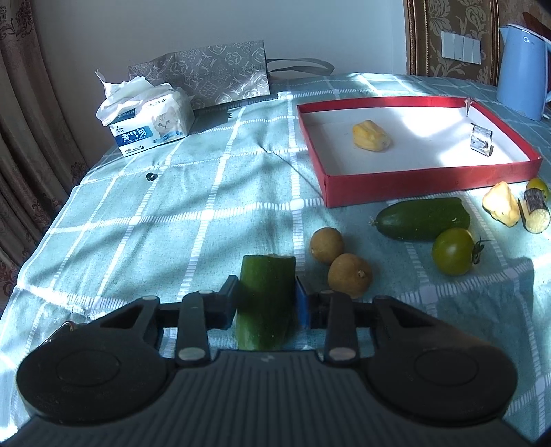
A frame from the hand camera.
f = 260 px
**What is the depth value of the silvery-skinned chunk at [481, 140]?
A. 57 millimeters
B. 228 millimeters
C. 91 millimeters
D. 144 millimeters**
B

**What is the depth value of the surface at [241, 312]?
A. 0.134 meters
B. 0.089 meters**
A

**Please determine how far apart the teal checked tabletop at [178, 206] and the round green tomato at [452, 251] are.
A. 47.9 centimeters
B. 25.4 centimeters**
B

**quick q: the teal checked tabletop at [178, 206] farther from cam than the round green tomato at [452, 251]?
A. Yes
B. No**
A

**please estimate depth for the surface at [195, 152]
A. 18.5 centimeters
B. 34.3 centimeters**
B

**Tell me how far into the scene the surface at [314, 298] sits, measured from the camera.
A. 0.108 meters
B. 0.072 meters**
A

